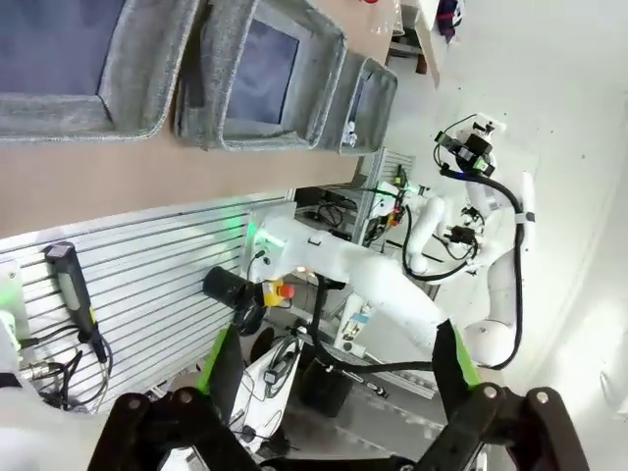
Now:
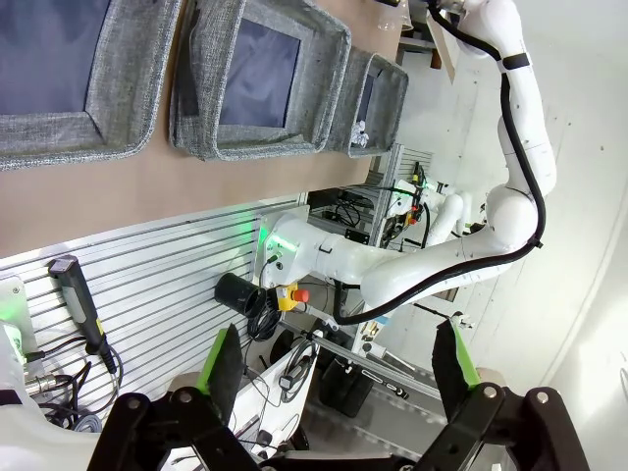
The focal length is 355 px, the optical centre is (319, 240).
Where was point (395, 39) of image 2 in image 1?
[386, 43]
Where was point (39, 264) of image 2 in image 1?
[36, 249]
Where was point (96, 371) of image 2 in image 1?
[87, 360]
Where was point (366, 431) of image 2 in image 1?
[346, 430]
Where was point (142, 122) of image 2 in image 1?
[156, 108]
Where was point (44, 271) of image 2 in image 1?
[40, 256]
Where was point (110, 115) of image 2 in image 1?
[122, 100]
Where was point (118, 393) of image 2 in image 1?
[107, 384]
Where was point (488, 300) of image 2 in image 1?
[467, 303]
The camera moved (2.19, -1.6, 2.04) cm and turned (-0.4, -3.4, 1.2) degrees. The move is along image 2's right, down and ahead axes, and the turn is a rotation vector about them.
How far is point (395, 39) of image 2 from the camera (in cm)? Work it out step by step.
Same point in image 1: (386, 43)
Lens distortion: too large to triangulate
Estimated depth: about 90.0 cm
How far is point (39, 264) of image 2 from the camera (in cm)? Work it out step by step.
Same point in image 1: (36, 249)
Lens distortion: too large to triangulate
Estimated depth: about 40.2 cm
